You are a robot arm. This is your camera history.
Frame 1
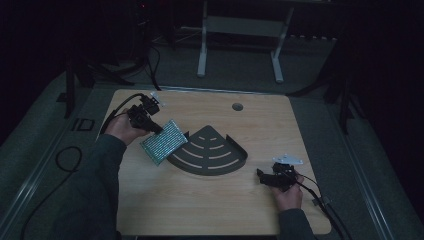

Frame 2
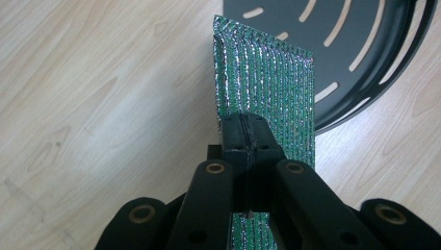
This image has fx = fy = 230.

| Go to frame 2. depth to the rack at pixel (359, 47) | 25.7 cm |
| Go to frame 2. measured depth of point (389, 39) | 25.9 cm |
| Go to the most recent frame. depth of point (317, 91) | 25.2 cm |
